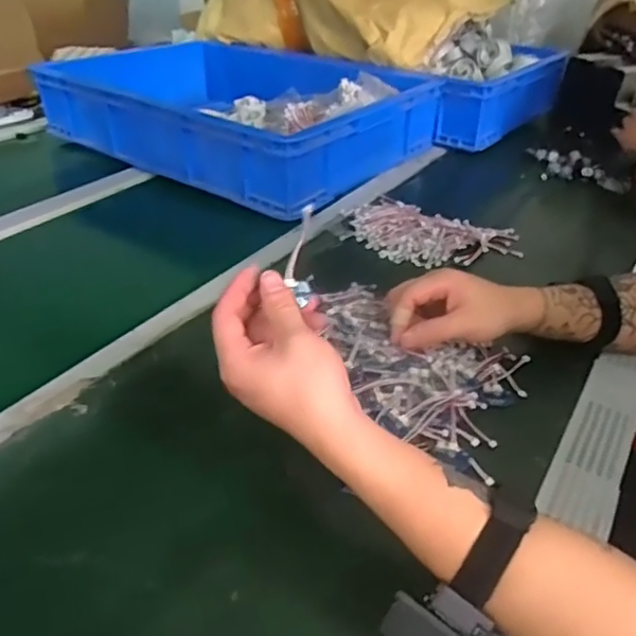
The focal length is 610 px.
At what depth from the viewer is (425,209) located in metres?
1.059

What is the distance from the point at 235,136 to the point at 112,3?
1.699m

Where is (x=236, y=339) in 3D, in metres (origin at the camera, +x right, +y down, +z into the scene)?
(-0.053, 0.014, 0.404)

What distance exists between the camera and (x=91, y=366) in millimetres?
560

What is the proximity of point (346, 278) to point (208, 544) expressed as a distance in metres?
0.383

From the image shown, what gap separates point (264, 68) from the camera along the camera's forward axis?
4.134 ft

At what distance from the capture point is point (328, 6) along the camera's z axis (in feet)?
3.679

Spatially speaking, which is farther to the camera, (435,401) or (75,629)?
(435,401)

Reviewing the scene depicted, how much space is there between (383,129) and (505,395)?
1.750ft

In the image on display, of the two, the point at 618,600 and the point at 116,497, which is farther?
the point at 116,497

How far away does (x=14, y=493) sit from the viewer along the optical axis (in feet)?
1.427

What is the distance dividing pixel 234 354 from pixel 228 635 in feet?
0.572

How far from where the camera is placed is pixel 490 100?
41.64 inches

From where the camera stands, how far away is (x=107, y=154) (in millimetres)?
1027

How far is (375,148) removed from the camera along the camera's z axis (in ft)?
3.121

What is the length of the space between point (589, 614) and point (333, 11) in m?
1.073

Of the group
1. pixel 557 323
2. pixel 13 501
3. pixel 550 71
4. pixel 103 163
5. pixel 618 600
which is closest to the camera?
pixel 618 600

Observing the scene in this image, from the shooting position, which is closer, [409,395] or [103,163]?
[409,395]

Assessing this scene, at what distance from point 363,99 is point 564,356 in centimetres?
49.5

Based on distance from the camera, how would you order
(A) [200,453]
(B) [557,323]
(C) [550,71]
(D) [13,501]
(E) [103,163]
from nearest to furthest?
1. (D) [13,501]
2. (A) [200,453]
3. (B) [557,323]
4. (E) [103,163]
5. (C) [550,71]

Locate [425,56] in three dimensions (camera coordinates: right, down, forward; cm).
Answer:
(19.3, -46.8, 110.0)

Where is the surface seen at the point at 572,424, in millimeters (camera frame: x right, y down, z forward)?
(222, 93, 534)

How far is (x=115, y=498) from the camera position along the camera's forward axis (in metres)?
0.446
